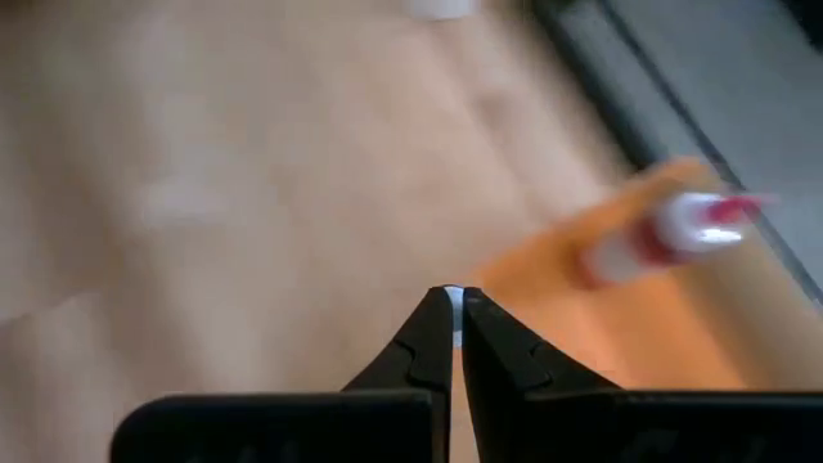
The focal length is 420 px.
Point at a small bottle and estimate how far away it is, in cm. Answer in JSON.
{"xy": [696, 224], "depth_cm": 20.0}
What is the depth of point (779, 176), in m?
1.421
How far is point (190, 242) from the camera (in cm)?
23.3
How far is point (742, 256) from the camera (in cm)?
28.3
